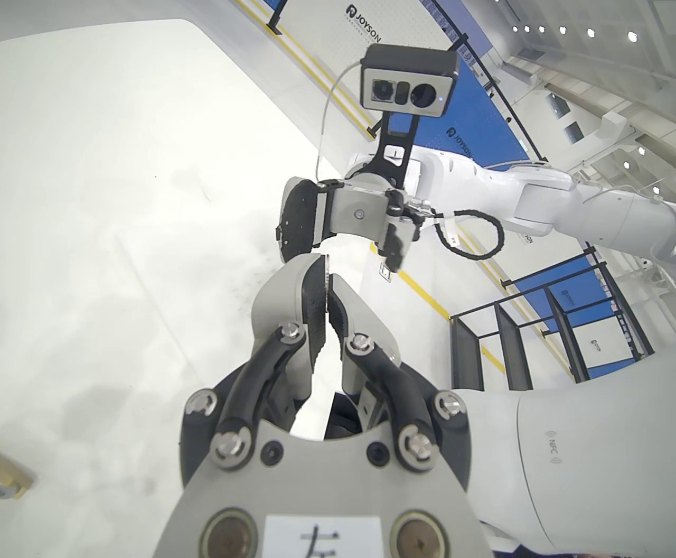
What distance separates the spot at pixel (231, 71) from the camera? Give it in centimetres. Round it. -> The spot at pixel (231, 71) sits about 49 cm away.
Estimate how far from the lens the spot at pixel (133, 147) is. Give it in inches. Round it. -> 12 in, roughly.
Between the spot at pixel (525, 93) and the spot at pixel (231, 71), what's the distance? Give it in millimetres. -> About 5272 mm, straight-line.
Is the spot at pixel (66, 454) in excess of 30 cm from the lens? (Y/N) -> N
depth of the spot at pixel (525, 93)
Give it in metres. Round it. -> Looks like 3.71 m.
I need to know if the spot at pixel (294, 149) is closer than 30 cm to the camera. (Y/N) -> N
